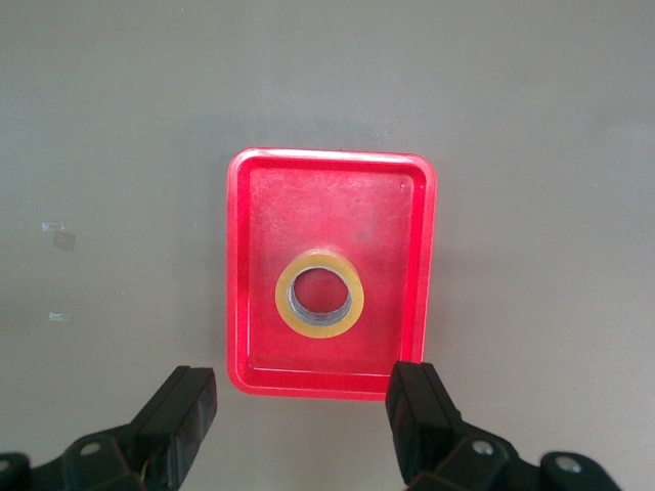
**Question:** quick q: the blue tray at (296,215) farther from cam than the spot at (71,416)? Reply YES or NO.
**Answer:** I don't see the blue tray anywhere in the frame.

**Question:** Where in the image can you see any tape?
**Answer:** (319,327)

